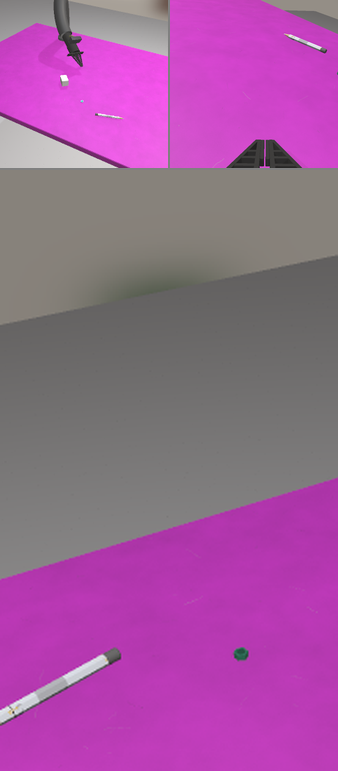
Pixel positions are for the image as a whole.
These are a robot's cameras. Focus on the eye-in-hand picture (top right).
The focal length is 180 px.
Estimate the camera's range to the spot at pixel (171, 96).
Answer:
Around 21.9 cm
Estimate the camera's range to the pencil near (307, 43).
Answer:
Around 41.2 cm
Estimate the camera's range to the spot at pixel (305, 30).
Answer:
Around 52.9 cm
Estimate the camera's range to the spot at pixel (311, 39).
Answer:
Around 46.5 cm
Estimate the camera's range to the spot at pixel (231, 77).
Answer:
Around 26.8 cm
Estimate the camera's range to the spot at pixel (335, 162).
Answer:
Around 16.3 cm
